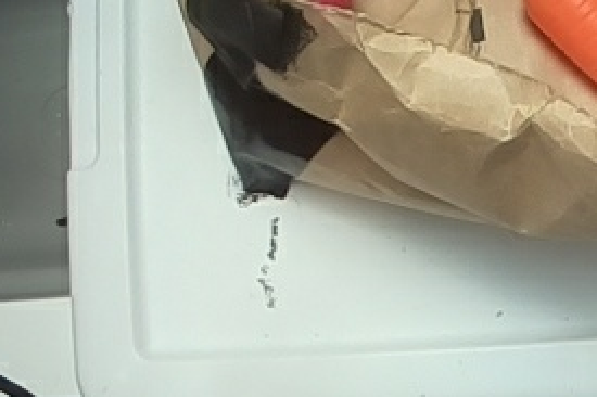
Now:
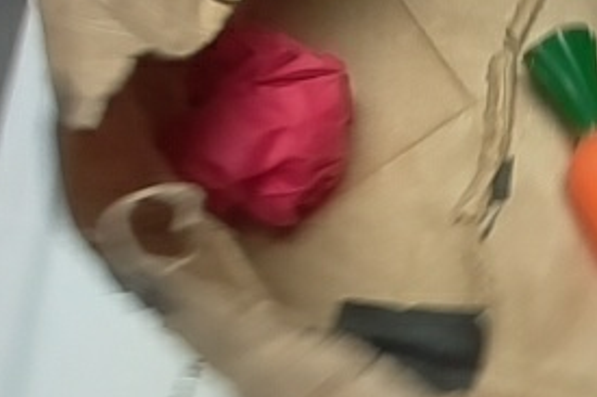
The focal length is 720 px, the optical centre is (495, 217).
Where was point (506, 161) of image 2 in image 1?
[476, 10]
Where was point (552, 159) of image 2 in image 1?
[509, 1]
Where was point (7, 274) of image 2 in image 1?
[103, 196]
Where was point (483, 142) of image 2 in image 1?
out of view
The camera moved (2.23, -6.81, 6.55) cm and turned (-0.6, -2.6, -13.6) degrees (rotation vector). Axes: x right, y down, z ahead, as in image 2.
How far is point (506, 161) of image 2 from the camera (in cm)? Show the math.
In image 1: (476, 10)
Lens distortion: small
Without the rotation = (476, 10) rotated by (0.6, 2.6, 13.6) degrees = (559, 7)
Parallax in y = 7 - 161 = -154 px
Pixels from centre = 7 - 217 = -210 px
Depth = (focal length · move down - pixels from centre · move ahead) / parallax = (720 · (-6.81) - (-210) · 6.55) / (-154) = (-4903.2 - (-1375.5)) / (-154) = -3527.7 / (-154) = 22.9 cm
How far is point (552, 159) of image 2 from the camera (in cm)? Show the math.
In image 1: (509, 1)
Lens distortion: small
Without the rotation = (509, 1) rotated by (0.6, 2.6, 13.6) degrees = (593, 5)
Parallax in y = 5 - 159 = -154 px
Pixels from centre = 5 - 217 = -212 px
Depth = (focal length · move down - pixels from centre · move ahead) / parallax = (720 · (-6.81) - (-212) · 6.55) / (-154) = (-4903.2 - (-1388.6)) / (-154) = -3514.6 / (-154) = 22.8 cm
